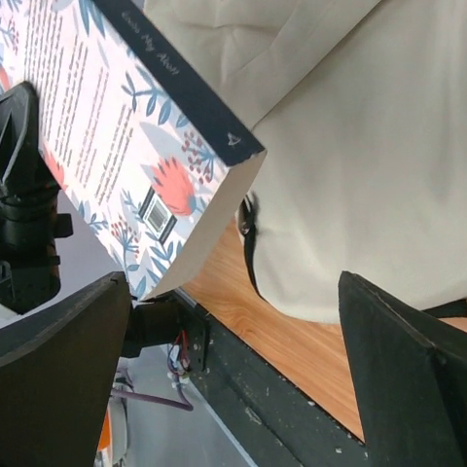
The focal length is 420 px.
Compared with the spot now at the image centre, does the floral-covered book at (153,155) slip out of the picture later or earlier when the camera turns right?

Earlier.

To slip past the floral-covered book at (153,155) without contact, should the gripper travel along the right or left part of the frame?

Right.

